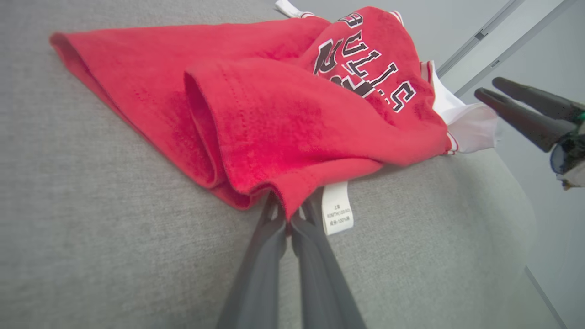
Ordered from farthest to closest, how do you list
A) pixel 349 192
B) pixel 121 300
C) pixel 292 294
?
pixel 349 192 > pixel 292 294 > pixel 121 300

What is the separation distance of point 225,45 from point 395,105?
0.180m

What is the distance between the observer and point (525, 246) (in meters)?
0.273

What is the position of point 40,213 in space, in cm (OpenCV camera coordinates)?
(-9.2, 2.0, 7.8)

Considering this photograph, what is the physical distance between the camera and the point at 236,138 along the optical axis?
0.323 ft

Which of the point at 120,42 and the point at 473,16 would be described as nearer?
the point at 120,42

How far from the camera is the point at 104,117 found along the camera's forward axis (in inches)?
4.19

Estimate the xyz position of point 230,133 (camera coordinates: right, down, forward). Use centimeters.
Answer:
(-2.6, -1.1, 9.7)

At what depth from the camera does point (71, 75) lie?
0.110 metres

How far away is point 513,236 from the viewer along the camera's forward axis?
26.5 cm

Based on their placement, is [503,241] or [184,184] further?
[503,241]

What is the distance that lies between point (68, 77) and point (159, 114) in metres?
0.051

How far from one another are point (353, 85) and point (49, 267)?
23.1 centimetres

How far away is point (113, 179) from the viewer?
9.5 centimetres

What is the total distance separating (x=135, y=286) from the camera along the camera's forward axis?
0.082 m

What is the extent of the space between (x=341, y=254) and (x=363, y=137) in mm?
70

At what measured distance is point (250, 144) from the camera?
10.2 cm
